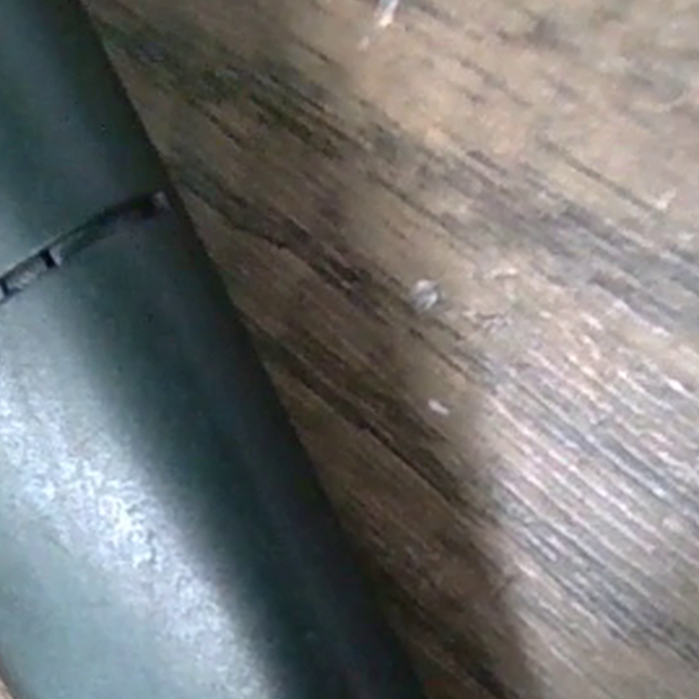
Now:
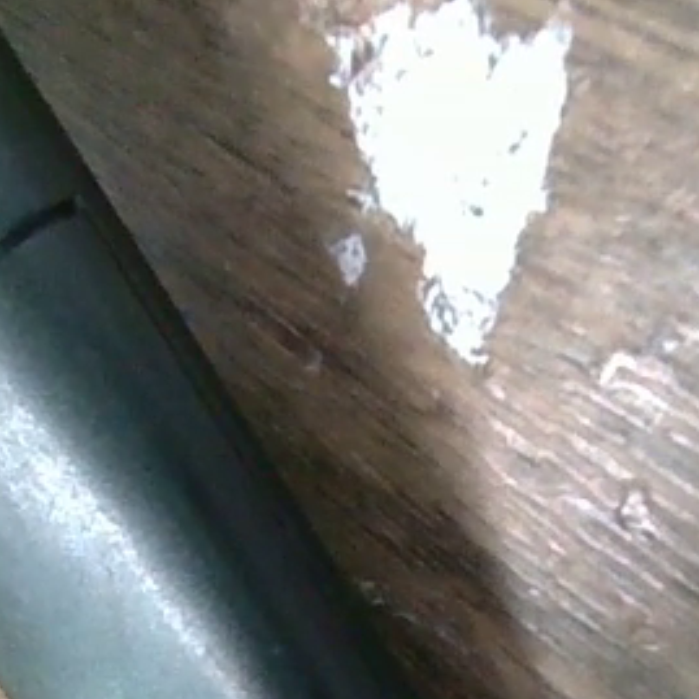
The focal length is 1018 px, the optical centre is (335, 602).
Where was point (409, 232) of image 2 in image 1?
out of view
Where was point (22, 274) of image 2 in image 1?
moved
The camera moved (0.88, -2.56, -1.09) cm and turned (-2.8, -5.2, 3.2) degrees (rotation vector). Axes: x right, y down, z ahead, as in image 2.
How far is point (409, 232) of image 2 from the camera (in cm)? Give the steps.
Match in image 1: out of view, so can't triangulate
Depth ≈ 6.5 cm
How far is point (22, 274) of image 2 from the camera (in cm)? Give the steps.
Match in image 1: it moved, so can't triangulate
Depth ≈ 6.6 cm
